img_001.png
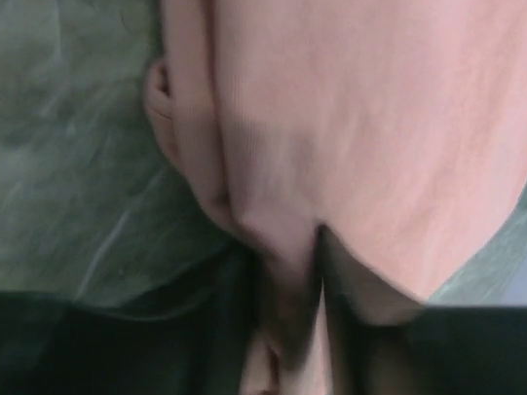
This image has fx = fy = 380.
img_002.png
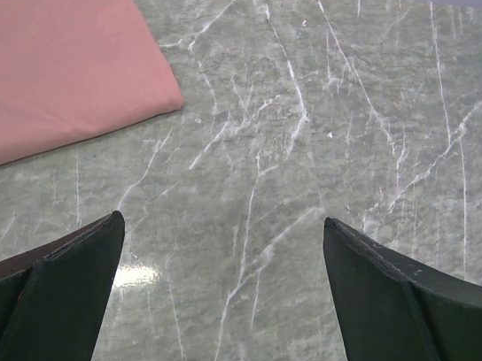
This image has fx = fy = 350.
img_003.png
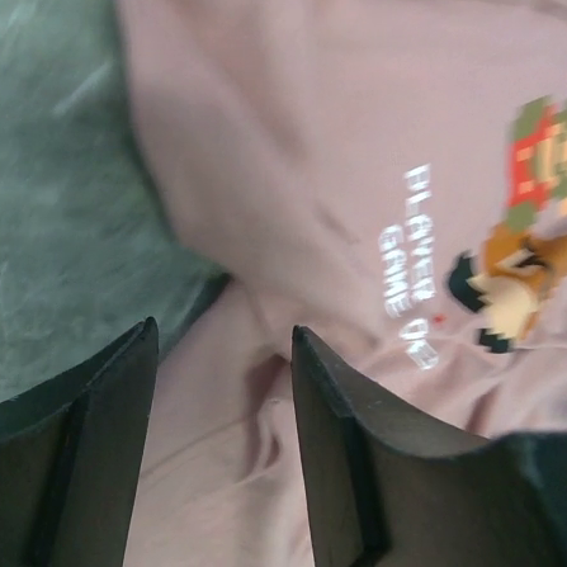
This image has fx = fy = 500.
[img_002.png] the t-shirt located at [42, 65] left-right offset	22 centimeters to the left
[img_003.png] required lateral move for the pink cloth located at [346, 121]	Right
